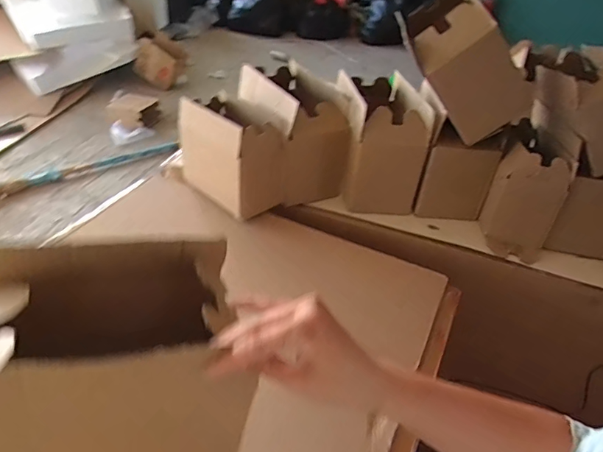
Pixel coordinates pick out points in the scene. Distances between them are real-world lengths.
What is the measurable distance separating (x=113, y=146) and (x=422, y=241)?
220.4 centimetres

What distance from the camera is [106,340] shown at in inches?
16.04

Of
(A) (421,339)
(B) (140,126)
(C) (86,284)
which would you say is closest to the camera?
(C) (86,284)

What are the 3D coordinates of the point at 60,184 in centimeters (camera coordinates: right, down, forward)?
(-122.4, -21.1, 225.3)

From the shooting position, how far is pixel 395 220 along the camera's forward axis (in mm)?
890

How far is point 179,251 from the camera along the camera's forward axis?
1.357 ft

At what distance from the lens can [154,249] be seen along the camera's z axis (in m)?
0.407

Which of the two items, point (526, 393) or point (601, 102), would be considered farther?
point (526, 393)

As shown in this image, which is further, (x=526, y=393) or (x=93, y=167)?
(x=93, y=167)

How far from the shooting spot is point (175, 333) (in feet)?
1.433

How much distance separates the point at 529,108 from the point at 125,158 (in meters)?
2.066

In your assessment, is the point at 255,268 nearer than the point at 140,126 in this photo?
Yes

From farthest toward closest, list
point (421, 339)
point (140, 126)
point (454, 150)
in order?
1. point (140, 126)
2. point (454, 150)
3. point (421, 339)

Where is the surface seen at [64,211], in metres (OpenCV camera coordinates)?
(-1.148, -0.069, 2.152)

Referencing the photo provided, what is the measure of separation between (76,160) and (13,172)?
0.293 meters

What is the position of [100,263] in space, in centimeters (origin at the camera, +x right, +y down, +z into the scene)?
(-17.7, 3.3, 39.1)

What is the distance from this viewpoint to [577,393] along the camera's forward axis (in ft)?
3.069

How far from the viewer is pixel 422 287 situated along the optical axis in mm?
762

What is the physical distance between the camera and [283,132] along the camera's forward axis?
32.46 inches

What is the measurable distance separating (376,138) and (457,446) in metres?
0.578

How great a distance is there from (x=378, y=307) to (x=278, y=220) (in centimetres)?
25.1

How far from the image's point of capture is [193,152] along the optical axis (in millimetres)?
900

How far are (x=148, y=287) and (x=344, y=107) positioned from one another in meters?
0.574
